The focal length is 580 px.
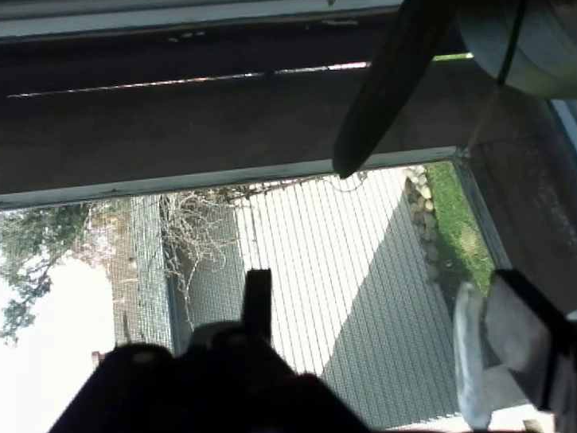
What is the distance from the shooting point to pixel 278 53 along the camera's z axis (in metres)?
0.312

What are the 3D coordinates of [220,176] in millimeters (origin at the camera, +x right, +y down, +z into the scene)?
(-33, -20, 286)

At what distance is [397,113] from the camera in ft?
0.715

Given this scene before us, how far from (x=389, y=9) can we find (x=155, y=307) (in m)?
0.202

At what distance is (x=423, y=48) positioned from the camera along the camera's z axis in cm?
21.6

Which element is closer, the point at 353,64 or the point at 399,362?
the point at 399,362

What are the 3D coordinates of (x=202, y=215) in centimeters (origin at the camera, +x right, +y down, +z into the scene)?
(-4.2, 0.0, 28.0)

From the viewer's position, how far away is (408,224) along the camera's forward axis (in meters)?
0.289

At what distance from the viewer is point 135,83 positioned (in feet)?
0.977

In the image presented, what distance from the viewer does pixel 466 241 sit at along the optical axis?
282mm

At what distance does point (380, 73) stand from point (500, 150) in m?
0.090

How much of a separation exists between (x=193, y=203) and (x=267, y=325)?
160mm

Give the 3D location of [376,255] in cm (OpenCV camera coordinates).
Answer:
(4.3, 1.9, 28.3)

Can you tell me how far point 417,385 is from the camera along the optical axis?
26.3 centimetres

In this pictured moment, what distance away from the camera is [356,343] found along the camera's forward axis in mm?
268

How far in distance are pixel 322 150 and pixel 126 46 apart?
0.117m

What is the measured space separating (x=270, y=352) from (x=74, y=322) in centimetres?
17.2

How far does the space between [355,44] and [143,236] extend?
153 mm

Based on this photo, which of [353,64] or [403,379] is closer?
[403,379]

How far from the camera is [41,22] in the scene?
293 millimetres
